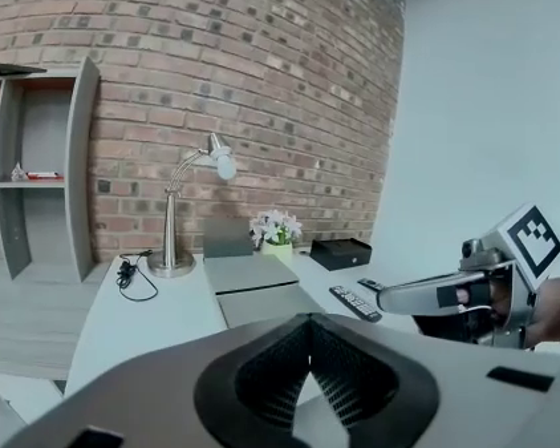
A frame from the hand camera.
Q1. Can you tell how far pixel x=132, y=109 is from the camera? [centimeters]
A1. 51.1 cm

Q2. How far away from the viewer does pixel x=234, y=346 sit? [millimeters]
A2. 69 mm

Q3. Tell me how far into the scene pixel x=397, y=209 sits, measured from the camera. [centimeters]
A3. 105.2 cm

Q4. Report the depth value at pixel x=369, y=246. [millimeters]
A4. 849 mm

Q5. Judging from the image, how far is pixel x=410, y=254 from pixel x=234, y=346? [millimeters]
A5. 1179 mm

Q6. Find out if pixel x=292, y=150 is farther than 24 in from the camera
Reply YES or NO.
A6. YES

